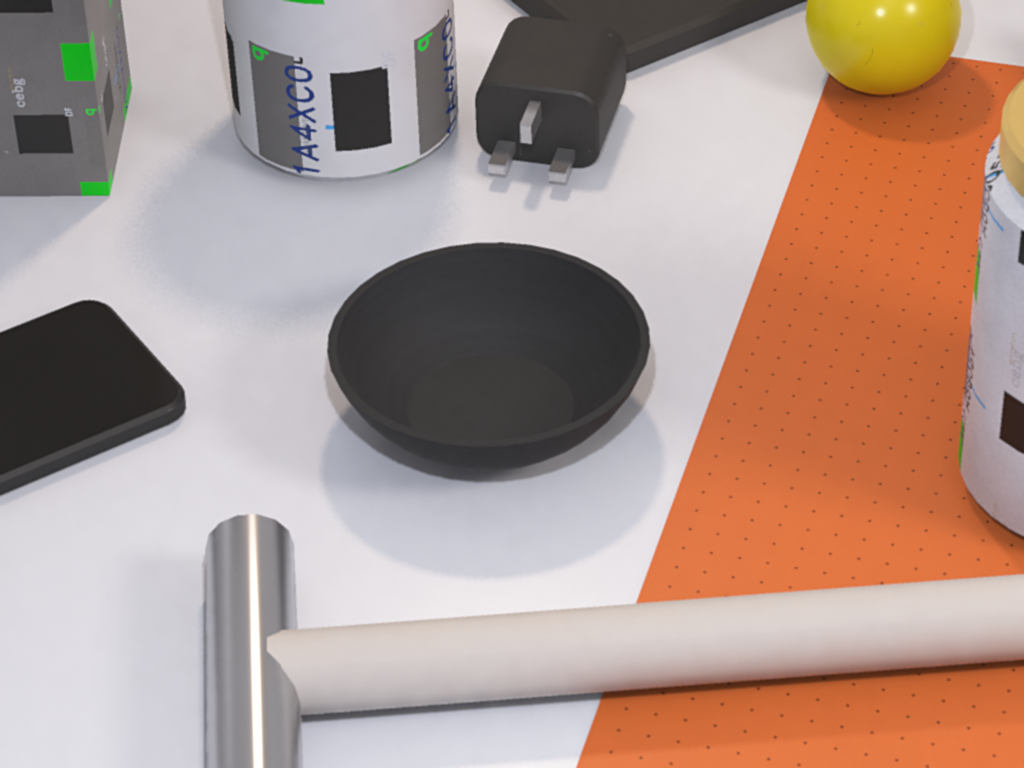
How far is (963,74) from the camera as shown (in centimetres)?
112.9

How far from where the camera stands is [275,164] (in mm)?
1085

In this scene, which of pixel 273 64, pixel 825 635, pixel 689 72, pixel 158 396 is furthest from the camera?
pixel 689 72

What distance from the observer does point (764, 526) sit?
94.2 centimetres

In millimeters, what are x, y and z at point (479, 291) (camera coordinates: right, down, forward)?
(-11, -31, 1006)

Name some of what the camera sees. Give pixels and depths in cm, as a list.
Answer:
- charger [542,98]: 107.3 cm

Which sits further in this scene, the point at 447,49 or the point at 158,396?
the point at 447,49

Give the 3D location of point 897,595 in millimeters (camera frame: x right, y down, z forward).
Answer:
(112, 61, 881)

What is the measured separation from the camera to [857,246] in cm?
105.0

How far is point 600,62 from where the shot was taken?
1.084 m

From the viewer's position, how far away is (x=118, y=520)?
952 millimetres

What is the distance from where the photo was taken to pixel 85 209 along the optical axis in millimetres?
1078

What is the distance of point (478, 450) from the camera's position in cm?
92.9

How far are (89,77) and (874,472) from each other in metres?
0.307

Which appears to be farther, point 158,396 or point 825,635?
point 158,396

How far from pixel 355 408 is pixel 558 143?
17.7 centimetres

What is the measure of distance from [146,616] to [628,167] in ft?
0.896

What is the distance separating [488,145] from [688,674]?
11.06 inches
